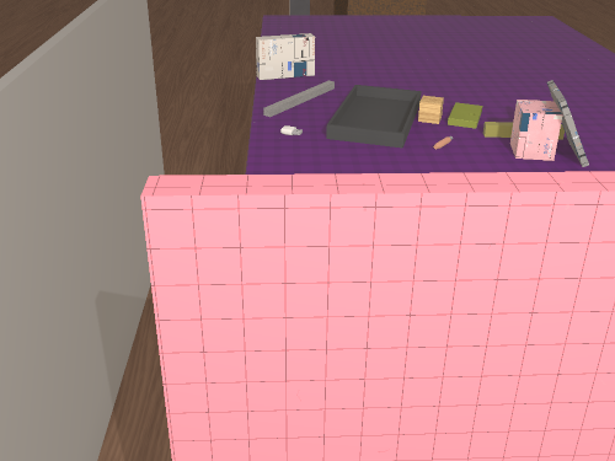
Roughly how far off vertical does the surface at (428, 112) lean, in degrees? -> approximately 0°
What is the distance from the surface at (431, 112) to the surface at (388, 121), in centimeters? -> approximately 7.1 cm
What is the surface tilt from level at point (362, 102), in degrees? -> approximately 1°
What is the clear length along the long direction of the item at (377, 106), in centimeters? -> approximately 19.1 cm
